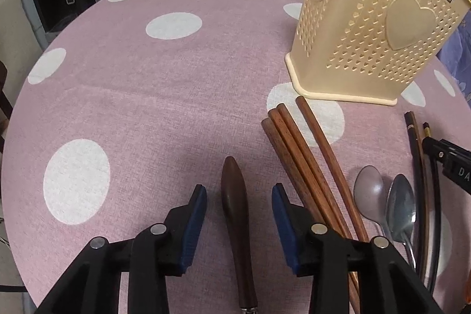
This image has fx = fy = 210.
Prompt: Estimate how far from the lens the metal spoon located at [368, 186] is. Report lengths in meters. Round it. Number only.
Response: 0.13

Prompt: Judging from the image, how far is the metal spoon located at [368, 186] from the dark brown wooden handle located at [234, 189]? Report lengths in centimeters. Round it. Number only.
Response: 9

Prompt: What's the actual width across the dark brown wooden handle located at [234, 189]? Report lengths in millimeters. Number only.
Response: 12

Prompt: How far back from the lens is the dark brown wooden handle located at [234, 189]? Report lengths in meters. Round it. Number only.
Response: 0.12

